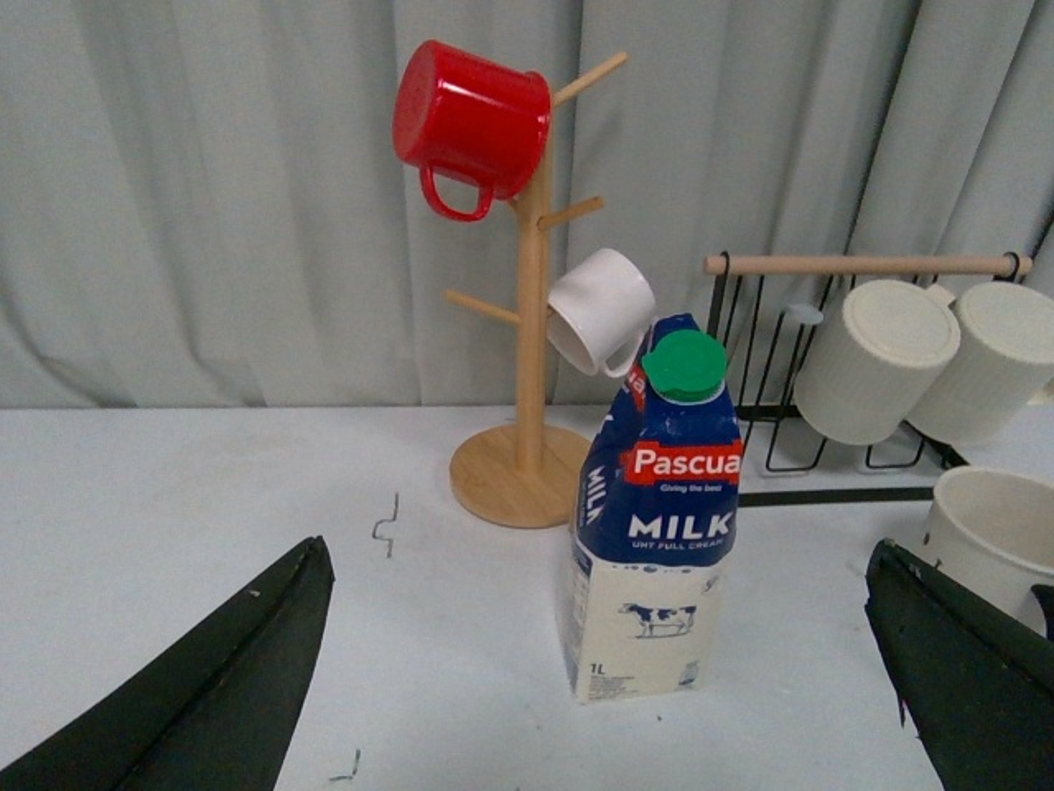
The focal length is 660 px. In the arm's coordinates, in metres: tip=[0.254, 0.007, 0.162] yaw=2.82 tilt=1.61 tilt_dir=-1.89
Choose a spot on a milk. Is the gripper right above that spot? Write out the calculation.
Milk: pixel (656, 526)
Spot straight below the gripper: below the picture
Error right in the picture ≈ 0.053 m
Error up in the picture ≈ 0.149 m
Picture right, in the arm's axes = (cos(yaw), sin(yaw)) = (cos(2.82), sin(2.82)) = (-0.949, 0.316)
Picture up, in the arm's axes = (-sin(yaw), cos(yaw)) = (-0.316, -0.949)
Move = error right × picture right + error up × picture up = 0.053 × (-0.949, 0.316) + 0.149 × (-0.316, -0.949) = (-0.097, -0.125) m
Target = tip + move = (0.254, 0.007) + (-0.097, -0.125) = (0.157, -0.118) m
Distance to move = √((-0.097)² + (-0.125)²) = 0.158 m
Lined up (within 0.02 m)? 0.158 ≥ 0.02, so no
